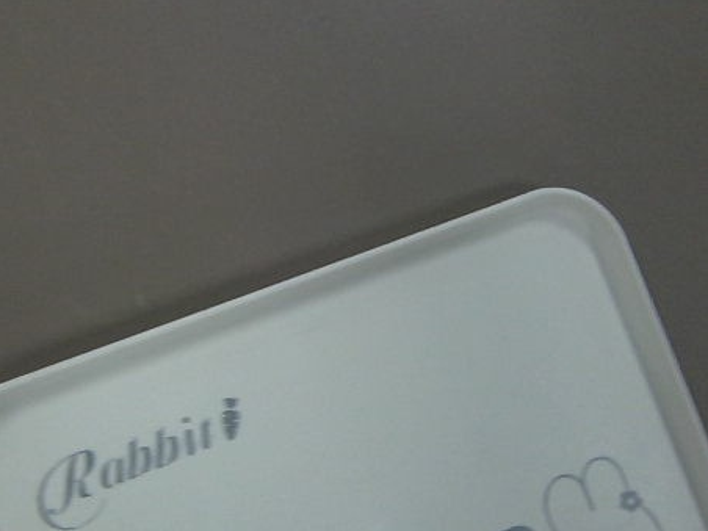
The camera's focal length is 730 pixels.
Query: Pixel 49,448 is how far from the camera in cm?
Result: About 28.0 cm from the camera.
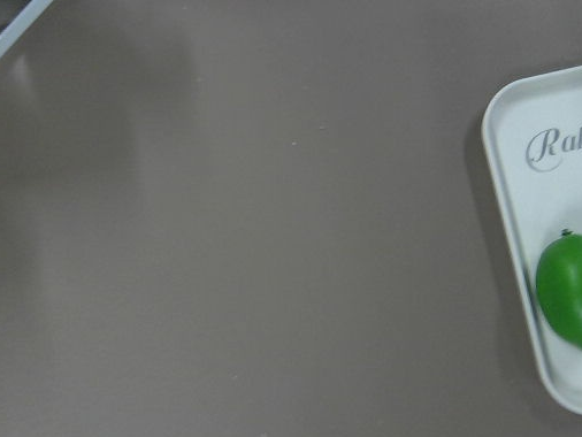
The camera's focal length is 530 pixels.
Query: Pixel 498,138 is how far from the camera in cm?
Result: About 36.0 cm from the camera.
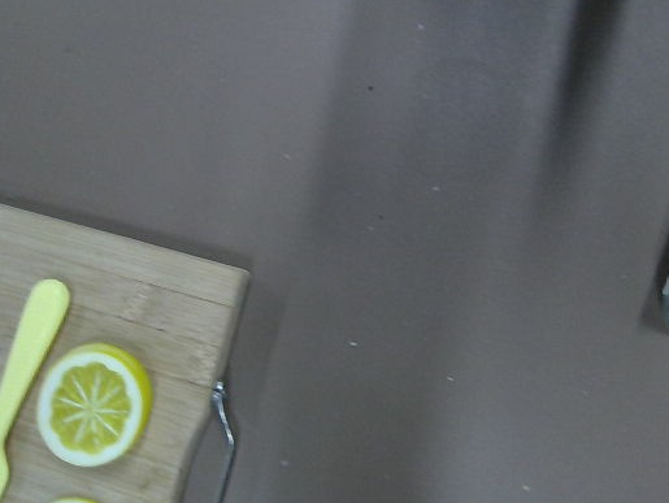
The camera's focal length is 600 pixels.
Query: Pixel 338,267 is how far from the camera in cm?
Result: About 33.4 cm from the camera.
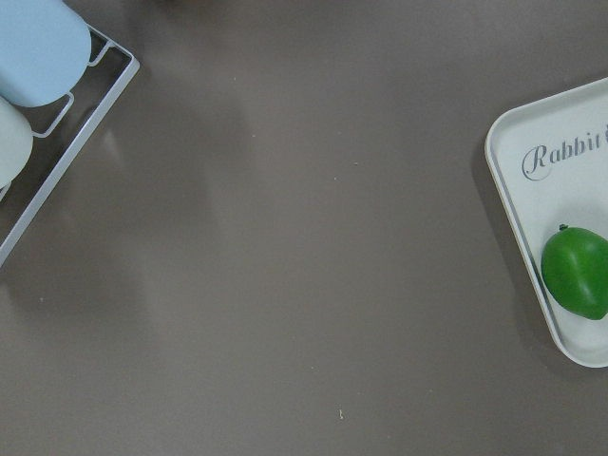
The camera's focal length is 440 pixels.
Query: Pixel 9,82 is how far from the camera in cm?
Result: About 27.5 cm from the camera.
